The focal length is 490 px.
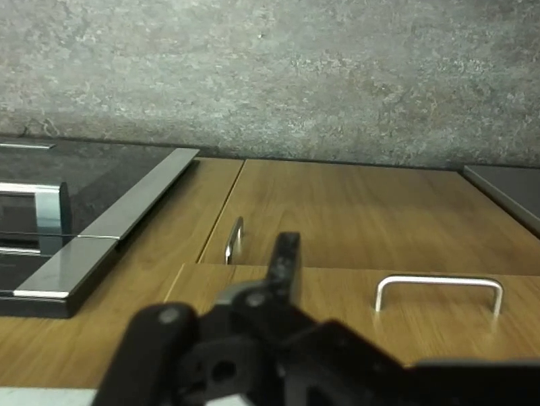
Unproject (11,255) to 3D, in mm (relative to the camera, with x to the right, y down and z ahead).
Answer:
(-252, 51, 529)

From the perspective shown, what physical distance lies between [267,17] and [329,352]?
1087mm

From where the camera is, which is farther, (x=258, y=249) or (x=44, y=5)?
(x=44, y=5)

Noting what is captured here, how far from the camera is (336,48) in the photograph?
1.098 metres

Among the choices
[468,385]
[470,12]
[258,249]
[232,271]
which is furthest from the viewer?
[470,12]

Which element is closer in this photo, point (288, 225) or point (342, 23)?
point (288, 225)

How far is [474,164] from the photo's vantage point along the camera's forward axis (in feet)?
3.793

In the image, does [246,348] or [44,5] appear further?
[44,5]

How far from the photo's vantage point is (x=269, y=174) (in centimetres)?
95.1

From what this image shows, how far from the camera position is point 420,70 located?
3.609 feet

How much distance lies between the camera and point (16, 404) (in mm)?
314

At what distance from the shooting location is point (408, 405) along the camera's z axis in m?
0.074

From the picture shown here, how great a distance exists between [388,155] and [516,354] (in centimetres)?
84.9

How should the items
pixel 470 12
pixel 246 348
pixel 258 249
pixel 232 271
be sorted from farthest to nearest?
1. pixel 470 12
2. pixel 258 249
3. pixel 232 271
4. pixel 246 348

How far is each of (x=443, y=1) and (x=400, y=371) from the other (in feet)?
3.728

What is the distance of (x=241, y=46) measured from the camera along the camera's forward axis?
1.108 metres

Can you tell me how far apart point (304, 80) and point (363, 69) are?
0.455 feet

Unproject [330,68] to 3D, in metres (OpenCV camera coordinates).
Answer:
(0.138, -0.306, 1.111)

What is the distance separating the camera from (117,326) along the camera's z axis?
44.6 cm

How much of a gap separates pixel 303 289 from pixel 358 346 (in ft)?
1.158

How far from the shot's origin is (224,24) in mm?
1097

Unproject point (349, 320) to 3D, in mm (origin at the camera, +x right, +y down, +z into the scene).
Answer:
(64, 94, 393)

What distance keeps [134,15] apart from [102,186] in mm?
509
